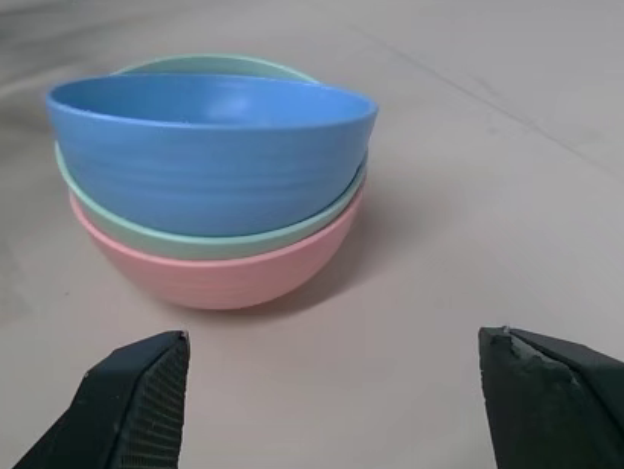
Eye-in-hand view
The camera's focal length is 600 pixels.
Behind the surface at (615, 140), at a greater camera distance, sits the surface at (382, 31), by 0.11 metres.
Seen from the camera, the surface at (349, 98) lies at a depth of 0.27 metres.
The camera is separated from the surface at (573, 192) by 0.35 metres.
